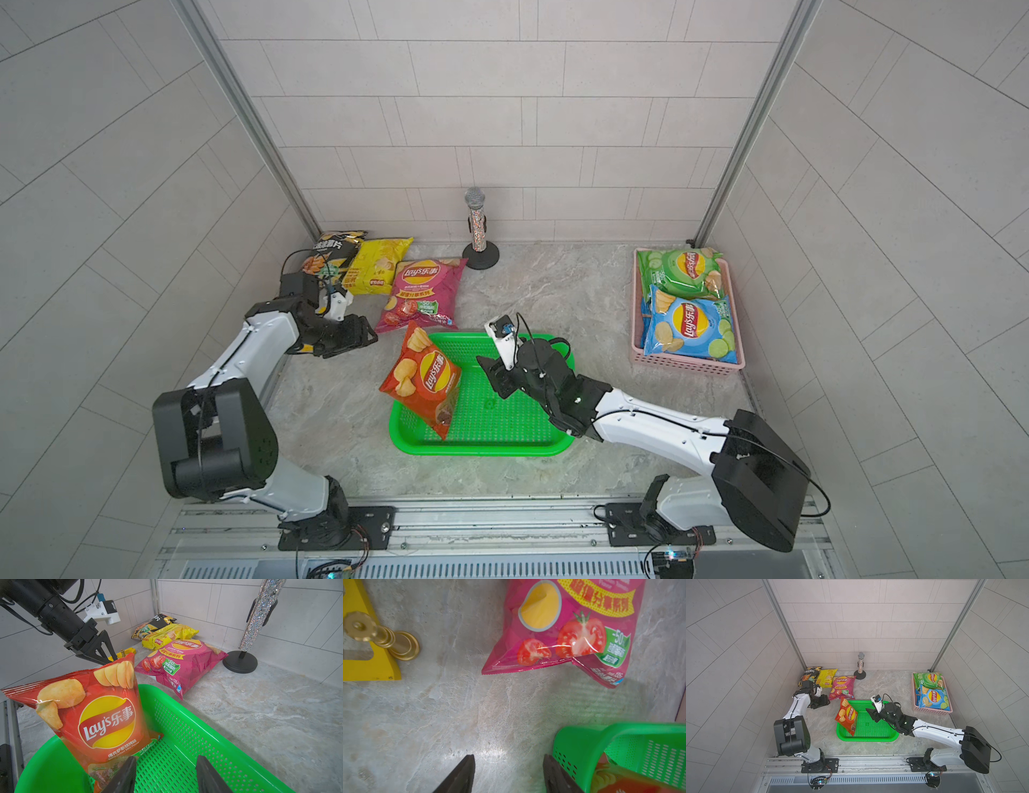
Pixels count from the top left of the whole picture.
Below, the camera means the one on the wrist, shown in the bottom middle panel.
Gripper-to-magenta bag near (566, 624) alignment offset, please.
5.3 cm right and 8.9 cm up, roughly.
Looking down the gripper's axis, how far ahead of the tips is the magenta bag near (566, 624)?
About 6.6 cm.
